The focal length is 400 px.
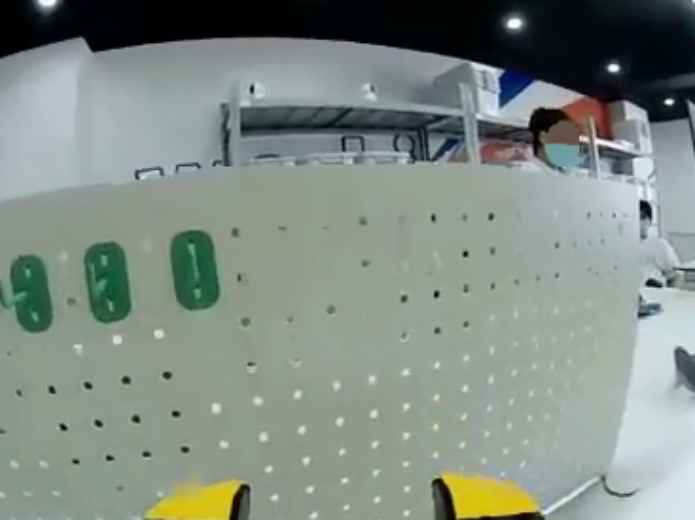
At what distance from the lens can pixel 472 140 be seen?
7.913 feet

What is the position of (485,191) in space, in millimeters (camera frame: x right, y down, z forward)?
(101, -51, 279)

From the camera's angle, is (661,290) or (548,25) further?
(548,25)

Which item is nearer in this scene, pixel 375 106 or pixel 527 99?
pixel 375 106

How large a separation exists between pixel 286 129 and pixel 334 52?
80.0 centimetres

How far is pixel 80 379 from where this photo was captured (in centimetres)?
18.9

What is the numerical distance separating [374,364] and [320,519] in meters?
0.127

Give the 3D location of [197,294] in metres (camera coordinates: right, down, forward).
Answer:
(-0.084, 0.018, 0.214)

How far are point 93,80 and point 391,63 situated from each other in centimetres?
223.9

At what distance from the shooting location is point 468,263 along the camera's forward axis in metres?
0.277

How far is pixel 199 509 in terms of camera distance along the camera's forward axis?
0.080 meters

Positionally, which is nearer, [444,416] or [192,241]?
[192,241]

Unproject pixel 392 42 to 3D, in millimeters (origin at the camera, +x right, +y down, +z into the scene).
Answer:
(391, -1846, 3017)

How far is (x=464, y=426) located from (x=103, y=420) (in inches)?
10.29

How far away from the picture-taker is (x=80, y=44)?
1.872 metres

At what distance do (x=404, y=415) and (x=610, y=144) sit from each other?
4.078 metres

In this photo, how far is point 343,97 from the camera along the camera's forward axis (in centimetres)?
280.9

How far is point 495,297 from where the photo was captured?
11.35 inches

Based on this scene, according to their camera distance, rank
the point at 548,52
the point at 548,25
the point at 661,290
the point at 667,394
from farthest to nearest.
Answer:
the point at 548,52 > the point at 548,25 > the point at 661,290 > the point at 667,394

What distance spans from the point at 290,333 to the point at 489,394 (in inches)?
6.76

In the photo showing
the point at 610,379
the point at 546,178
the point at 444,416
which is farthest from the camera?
the point at 610,379

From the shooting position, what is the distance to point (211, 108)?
246.5 centimetres

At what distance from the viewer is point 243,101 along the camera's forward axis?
1.932m
